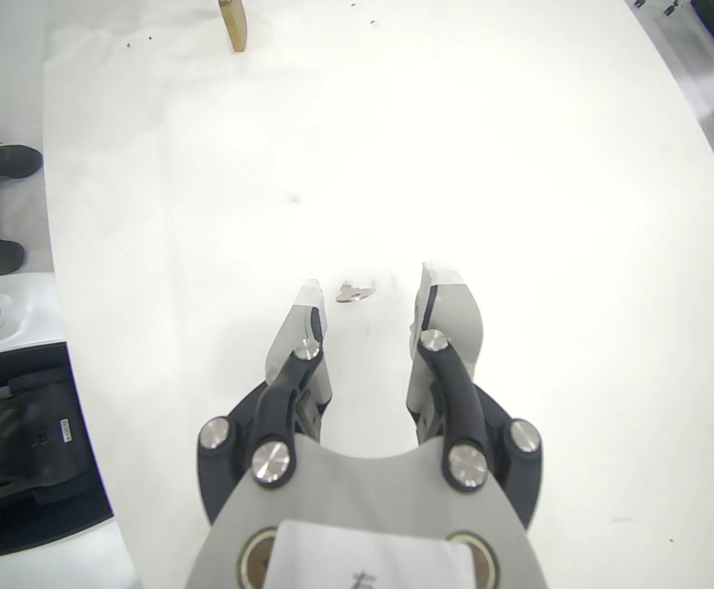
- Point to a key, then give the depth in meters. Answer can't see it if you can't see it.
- <354, 293>, 0.168 m
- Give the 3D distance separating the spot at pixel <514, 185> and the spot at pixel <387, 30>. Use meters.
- 0.163 m.
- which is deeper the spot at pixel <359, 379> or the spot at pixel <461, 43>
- The spot at pixel <461, 43>.
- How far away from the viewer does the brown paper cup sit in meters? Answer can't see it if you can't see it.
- can't see it
